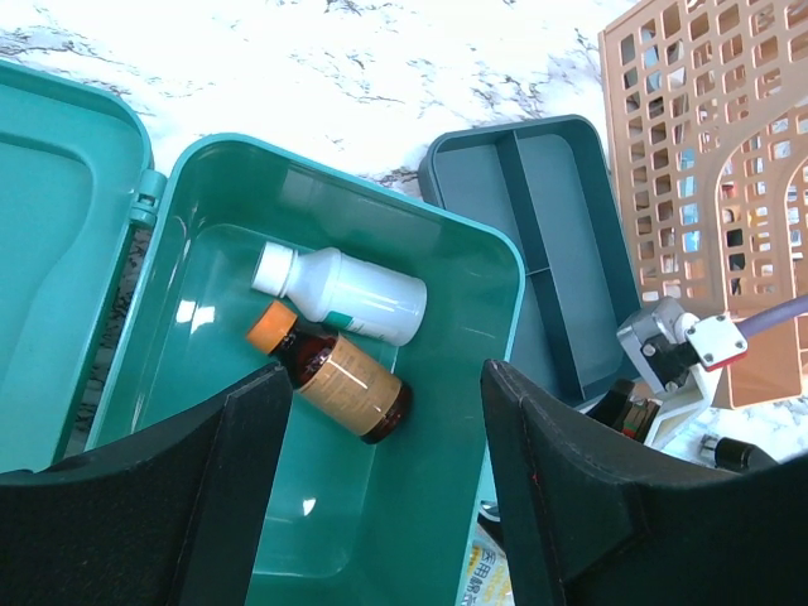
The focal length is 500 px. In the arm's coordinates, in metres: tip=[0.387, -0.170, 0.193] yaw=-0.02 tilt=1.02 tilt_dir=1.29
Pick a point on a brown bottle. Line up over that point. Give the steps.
Brown bottle: pixel (337, 378)
Where the gripper would land: (300, 365)
Offset right in the image ≈ 0.020 m
Offset up in the image ≈ -0.007 m
Image right, in the arm's axes = (cos(yaw), sin(yaw)) = (cos(-0.02), sin(-0.02)) = (1.000, -0.020)
Image up, in the arm's axes = (-sin(yaw), cos(yaw)) = (0.020, 1.000)
Move = offset right · image right + offset up · image up = 0.020 · (1.000, -0.020) + (-0.007) · (0.020, 1.000) = (0.020, -0.007) m
New position = tip + move = (0.387, -0.170) + (0.020, -0.007) = (0.407, -0.177) m
Distance to move = √(0.020² + (-0.007)²) = 0.021 m
Lined up already (within 0.02 m)? 0.021 ≥ 0.02, so no
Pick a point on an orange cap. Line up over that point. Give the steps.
Orange cap: pixel (279, 318)
Where the gripper would land: (300, 365)
Offset right in the image ≈ -0.011 m
Offset up in the image ≈ 0.026 m
Image right, in the arm's axes = (cos(yaw), sin(yaw)) = (cos(-0.02), sin(-0.02)) = (1.000, -0.020)
Image up, in the arm's axes = (-sin(yaw), cos(yaw)) = (0.020, 1.000)
Move = offset right · image right + offset up · image up = -0.011 · (1.000, -0.020) + 0.026 · (0.020, 1.000) = (-0.010, 0.026) m
New position = tip + move = (0.387, -0.170) + (-0.010, 0.026) = (0.377, -0.144) m
Distance to move = √((-0.010)² + 0.026²) = 0.028 m
Lined up already (within 0.02 m)? 0.028 ≥ 0.02, so no
